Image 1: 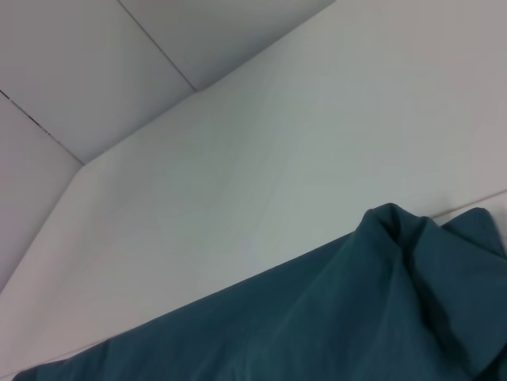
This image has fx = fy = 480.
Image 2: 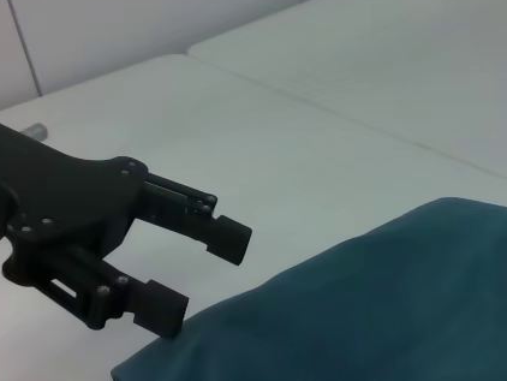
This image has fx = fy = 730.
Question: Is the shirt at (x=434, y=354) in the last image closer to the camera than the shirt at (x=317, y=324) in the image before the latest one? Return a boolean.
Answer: False

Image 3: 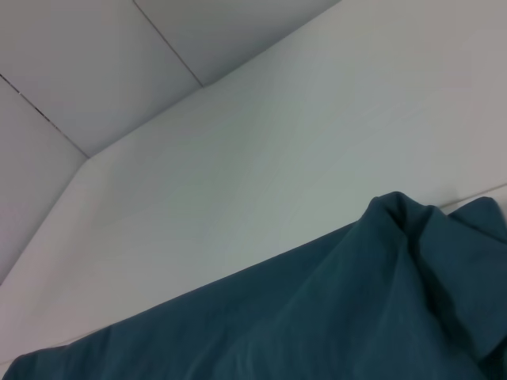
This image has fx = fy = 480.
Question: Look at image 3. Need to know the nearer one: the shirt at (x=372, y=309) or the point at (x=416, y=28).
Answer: The shirt at (x=372, y=309)

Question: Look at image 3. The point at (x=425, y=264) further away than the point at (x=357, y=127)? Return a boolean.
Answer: False

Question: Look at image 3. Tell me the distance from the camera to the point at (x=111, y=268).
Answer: Roughly 65.7 cm

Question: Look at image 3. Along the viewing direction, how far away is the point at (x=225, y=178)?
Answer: Roughly 63.0 cm

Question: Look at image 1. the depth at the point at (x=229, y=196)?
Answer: Roughly 59.3 cm

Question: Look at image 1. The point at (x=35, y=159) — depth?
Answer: Roughly 113.1 cm

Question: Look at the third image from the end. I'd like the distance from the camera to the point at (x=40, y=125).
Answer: Roughly 115.5 cm

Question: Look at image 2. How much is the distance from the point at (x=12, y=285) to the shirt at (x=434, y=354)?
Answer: Roughly 30.7 cm

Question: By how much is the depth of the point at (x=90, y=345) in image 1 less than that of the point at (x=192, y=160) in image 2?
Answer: 9.9 cm

